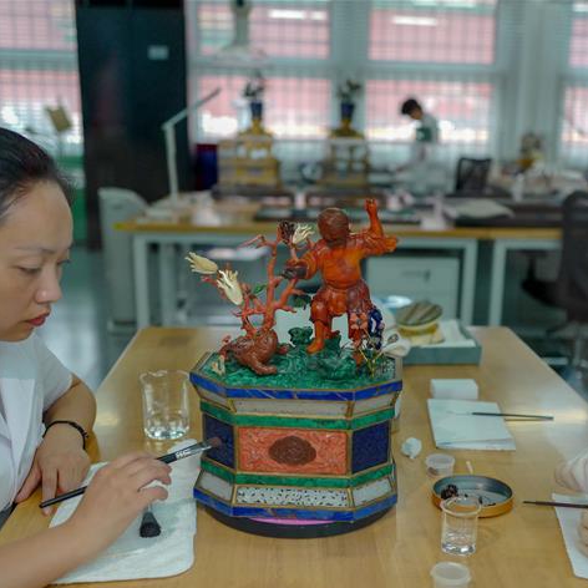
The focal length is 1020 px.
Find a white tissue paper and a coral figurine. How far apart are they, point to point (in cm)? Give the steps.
White tissue paper: pixel (140, 547), depth ≈ 102.0 cm
Coral figurine: pixel (341, 274), depth ≈ 106.2 cm
Offset in the image plane ≈ 34.3 cm
Depth offset = 106.2 - 102.0 = 4.2 cm
Distance = sqrt(offset in the image plane^2 + depth offset^2) = sqrt(34.3^2 + 4.2^2) = 34.6 cm
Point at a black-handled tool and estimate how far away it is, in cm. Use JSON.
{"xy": [165, 459], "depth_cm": 107.6}
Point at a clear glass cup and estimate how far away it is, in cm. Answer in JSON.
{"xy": [165, 404], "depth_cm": 138.1}
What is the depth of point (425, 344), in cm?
166.3
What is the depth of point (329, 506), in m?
1.049
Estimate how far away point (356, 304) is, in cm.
107.8
